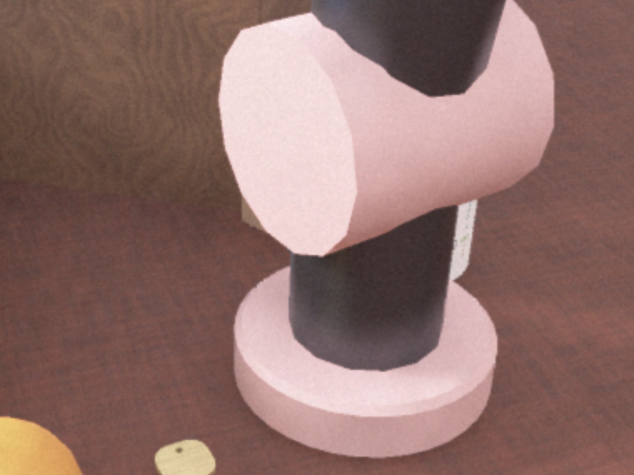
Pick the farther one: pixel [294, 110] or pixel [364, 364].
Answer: pixel [364, 364]
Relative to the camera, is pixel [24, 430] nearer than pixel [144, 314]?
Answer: Yep.
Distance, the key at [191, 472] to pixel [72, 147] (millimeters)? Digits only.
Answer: 302
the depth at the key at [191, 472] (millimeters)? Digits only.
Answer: 515
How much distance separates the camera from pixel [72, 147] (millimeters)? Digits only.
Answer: 733
